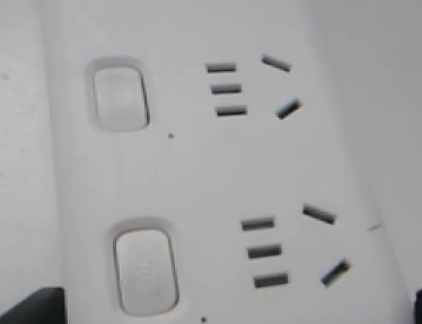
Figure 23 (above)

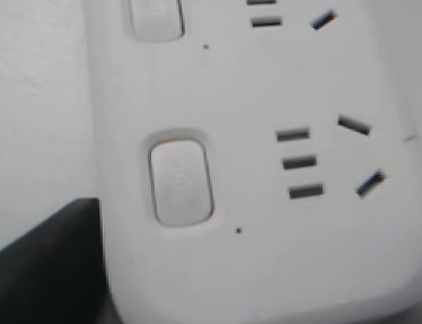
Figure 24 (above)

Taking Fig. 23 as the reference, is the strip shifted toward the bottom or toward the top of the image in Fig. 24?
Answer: Toward the top.
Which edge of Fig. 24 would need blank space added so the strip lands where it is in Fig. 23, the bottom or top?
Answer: Top.
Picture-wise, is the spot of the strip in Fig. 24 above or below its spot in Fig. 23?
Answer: Above.
